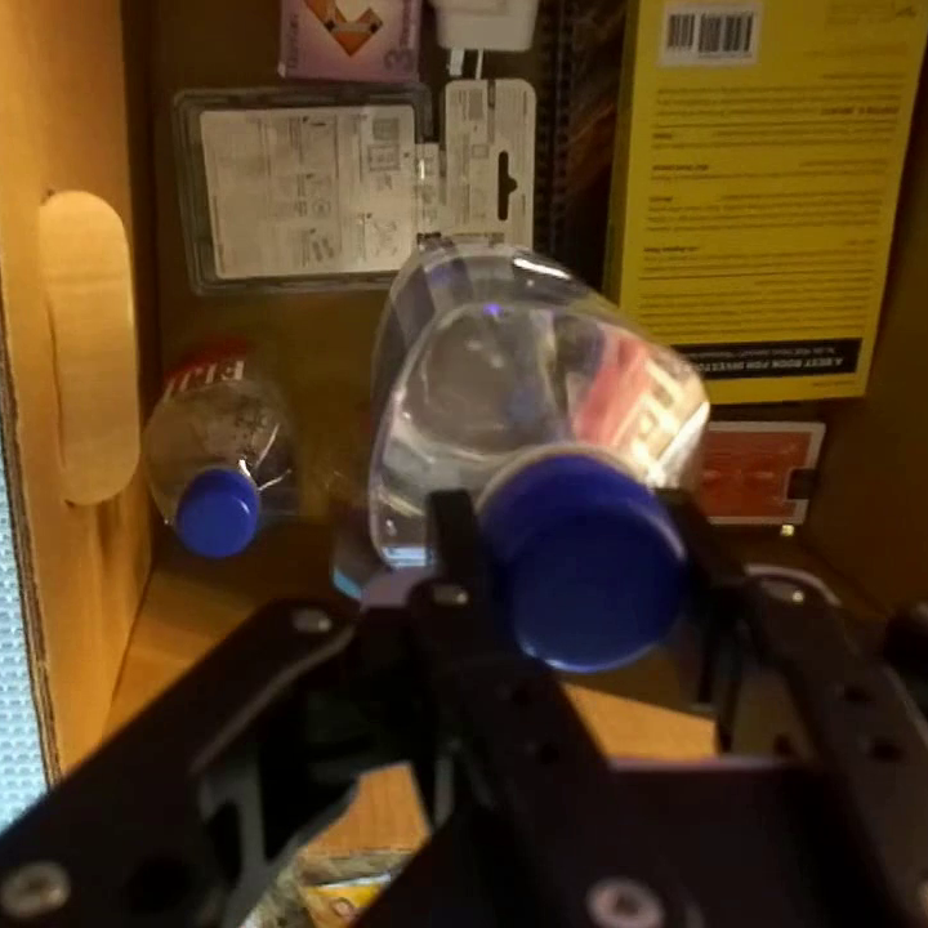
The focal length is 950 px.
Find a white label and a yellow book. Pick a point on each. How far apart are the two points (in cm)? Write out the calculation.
White label: pixel (313, 163), depth ~ 43.4 cm
Yellow book: pixel (771, 85), depth ~ 43.1 cm
Gap in the image plane ~ 21.1 cm
Depth gap = 43.4 - 43.1 = 0.3 cm
Straight-line distance = sqrt(gap in the image plane**2 + depth gap**2) = sqrt(21.1**2 + 0.3**2) = 21.1 cm
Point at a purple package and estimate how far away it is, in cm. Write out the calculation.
Location: (375, 47)
Edges: (281, 41), (418, 41)
Apparent size = 418 - 281 = 137 px
Physical size ~ 5.7 cm
Distance from the camera = focal length * physical size / apparent size = 950 * 5.7 / 137 = 39.5 cm
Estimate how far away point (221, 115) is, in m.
0.428
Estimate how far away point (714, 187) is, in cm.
44.5
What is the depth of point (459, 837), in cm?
8.8
